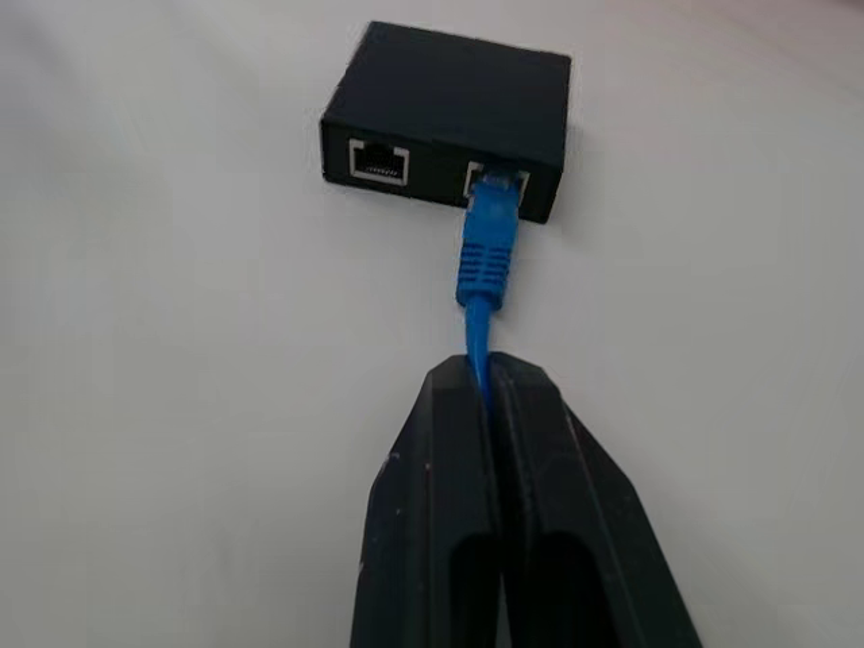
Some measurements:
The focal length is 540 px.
Width-wise, the box comes in at 57 millimetres.
The box sits 127 millimetres from the camera.
